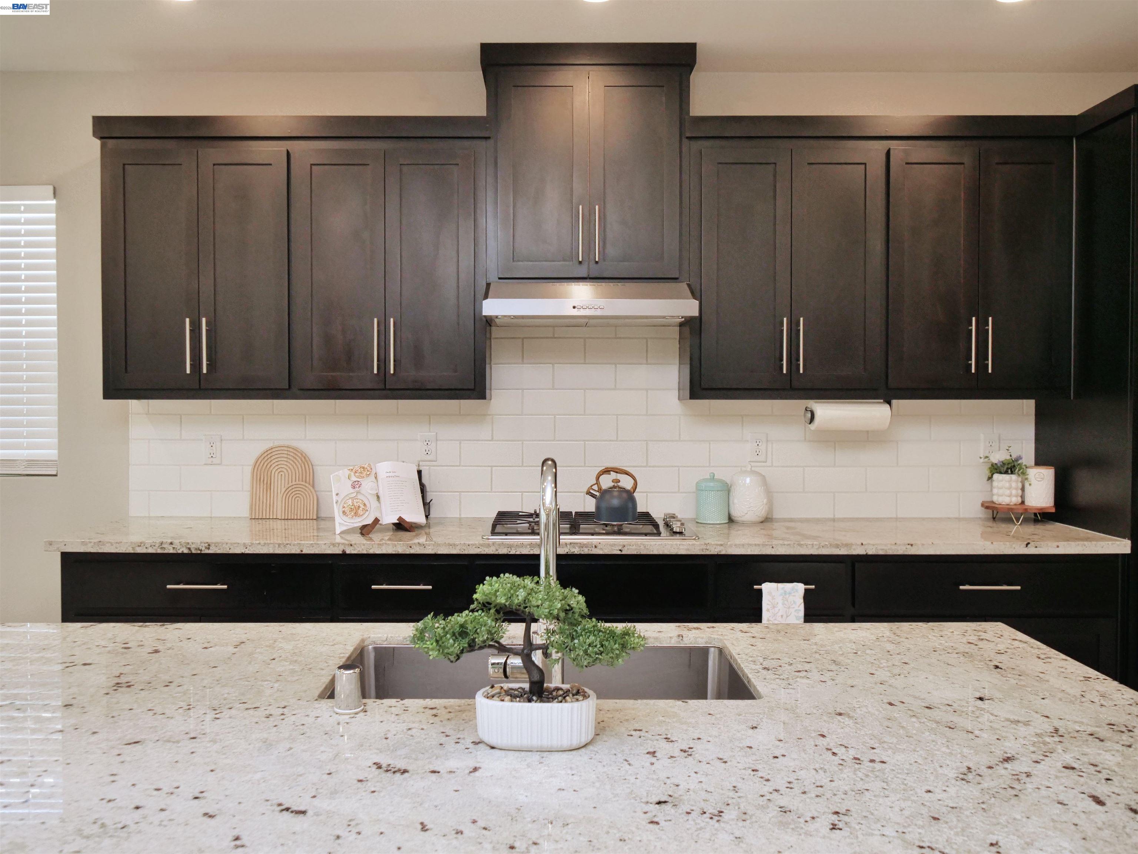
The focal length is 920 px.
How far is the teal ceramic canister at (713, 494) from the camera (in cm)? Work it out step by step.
Edges: (713, 472), (713, 523)
Actual size: about 20.5 cm
Size in the image = 523 - 472 = 51 px
Distance from the camera = focal length * actual size / size in the image = 920 * 20.5 / 51 = 369.8 cm
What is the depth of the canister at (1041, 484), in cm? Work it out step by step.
Edges: (1039, 465), (1039, 506)
Actual size: about 16.1 cm
Size in the image = 506 - 465 = 41 px
Distance from the camera = focal length * actual size / size in the image = 920 * 16.1 / 41 = 361.3 cm
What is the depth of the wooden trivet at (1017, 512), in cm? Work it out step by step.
Edges: (980, 505), (1055, 511)
Actual size: about 29.2 cm
Size in the image = sqrt((1055 - 980)^2 + (511 - 505)^2) = 75 px
Distance from the camera = focal length * actual size / size in the image = 920 * 29.2 / 75 = 358.2 cm
